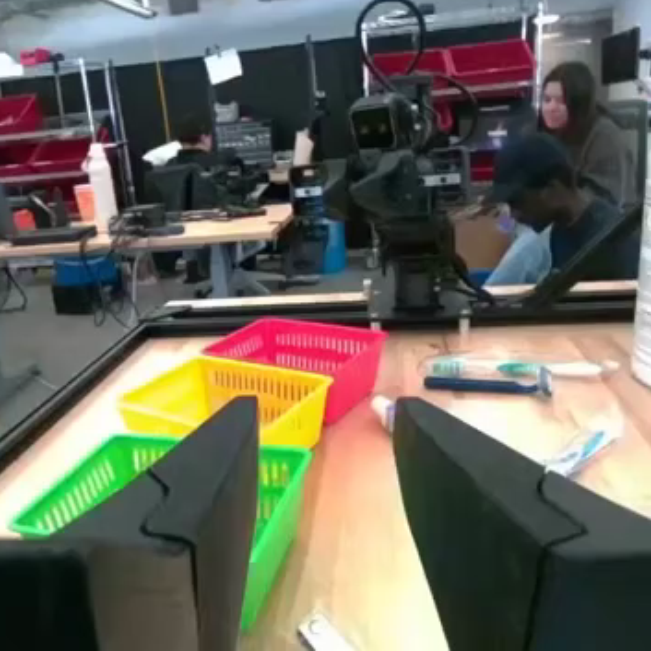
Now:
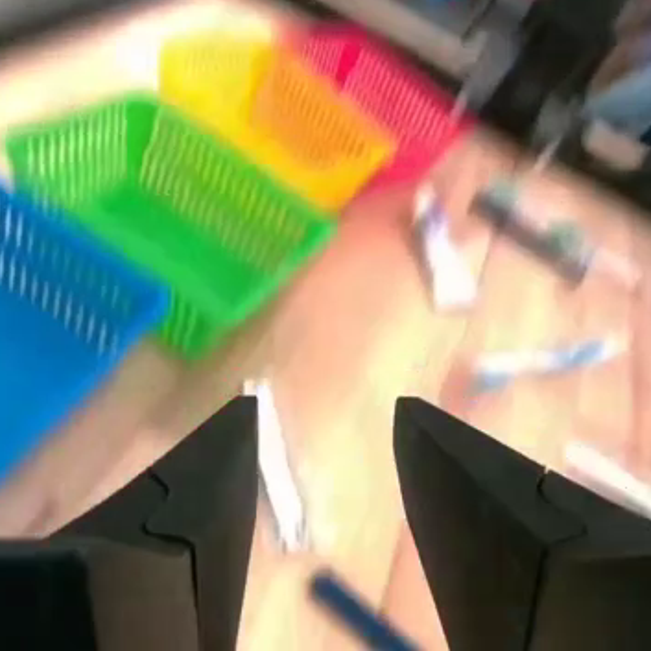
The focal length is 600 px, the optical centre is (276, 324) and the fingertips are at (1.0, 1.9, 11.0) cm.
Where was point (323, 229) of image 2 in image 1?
[303, 456]
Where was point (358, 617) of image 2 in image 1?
out of view
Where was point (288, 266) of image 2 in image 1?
[286, 500]
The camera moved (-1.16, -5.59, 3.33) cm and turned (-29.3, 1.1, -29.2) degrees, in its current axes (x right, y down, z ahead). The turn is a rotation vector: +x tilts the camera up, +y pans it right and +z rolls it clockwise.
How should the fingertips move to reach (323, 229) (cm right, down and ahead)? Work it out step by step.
In image 1: (303, 456)
Lens distortion: small
With the camera's turn undone = (303, 456) rotated by (29.3, -1.1, 29.2) degrees = (302, 149)
Parallax in y = 149 − 229 = -80 px
Pixels from centre = 149 − 324 = -175 px
Depth = (focal length × move down − pixels from centre × move ahead) / parallax = (600 × (-5.59) − (-175) × 3.33) / (-80) = (-3354 − (-582.75)) / (-80) = -2771.25 / (-80) = 34.6 cm
Right of the camera = (x − centre x) × depth / focal length = (323 − 276) × 34.6 / 600 = 2.7 cm
Down from the camera = (y − centre y) × depth / focal length = (229 − 324) × 34.6 / 600 = -5.5 cm
From the fingertips = (right, down, depth) − fingertips = (2.7, -5.5, 34.6) − (1.0, 1.9, 11.0) = (1.7, -7.4, 23.6) cm
Between the fingers? no
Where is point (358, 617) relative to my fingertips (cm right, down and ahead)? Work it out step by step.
In image 1: out of view, so can't triangulate
Depth ≈ 25.9 cm
Right of the camera ≈ 3.6 cm
Down from the camera ≈ 12.8 cm
From the fingertips = (right, down, depth) − fingertips = (3.6, 12.8, 25.9) − (1.0, 1.9, 11.0) = (2.6, 10.9, 14.9) cm
Between the fingers? no
